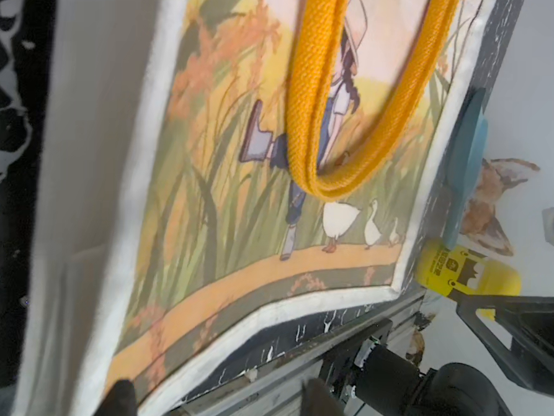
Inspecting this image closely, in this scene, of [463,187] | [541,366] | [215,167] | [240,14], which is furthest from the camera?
[463,187]

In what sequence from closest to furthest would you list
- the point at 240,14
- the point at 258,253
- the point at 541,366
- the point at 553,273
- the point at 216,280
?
the point at 240,14, the point at 216,280, the point at 258,253, the point at 541,366, the point at 553,273

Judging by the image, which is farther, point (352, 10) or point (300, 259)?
point (300, 259)

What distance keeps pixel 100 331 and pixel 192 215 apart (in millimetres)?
54

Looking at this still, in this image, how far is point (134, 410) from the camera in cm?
9.1

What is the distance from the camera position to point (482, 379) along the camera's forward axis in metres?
0.47

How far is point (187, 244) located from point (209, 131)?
0.144 ft

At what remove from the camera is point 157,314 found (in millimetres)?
166

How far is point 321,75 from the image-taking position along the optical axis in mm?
182

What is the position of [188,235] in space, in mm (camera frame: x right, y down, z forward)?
(-36, 9, 164)

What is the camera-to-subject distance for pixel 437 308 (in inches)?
31.05

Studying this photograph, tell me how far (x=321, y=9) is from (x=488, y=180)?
67.1cm

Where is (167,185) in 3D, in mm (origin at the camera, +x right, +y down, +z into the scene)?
(-39, -8, 142)

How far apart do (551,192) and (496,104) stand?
15.4cm

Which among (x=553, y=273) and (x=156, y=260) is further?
(x=553, y=273)

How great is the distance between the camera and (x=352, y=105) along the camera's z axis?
247 mm

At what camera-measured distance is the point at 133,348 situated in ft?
0.52

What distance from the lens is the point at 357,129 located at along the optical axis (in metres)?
0.26

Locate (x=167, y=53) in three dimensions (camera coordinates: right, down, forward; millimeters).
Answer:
(-30, -40, 107)

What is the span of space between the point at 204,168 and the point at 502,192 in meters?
0.70

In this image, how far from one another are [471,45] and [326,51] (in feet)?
0.86

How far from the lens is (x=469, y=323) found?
1.170ft

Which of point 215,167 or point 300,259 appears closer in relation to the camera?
point 215,167
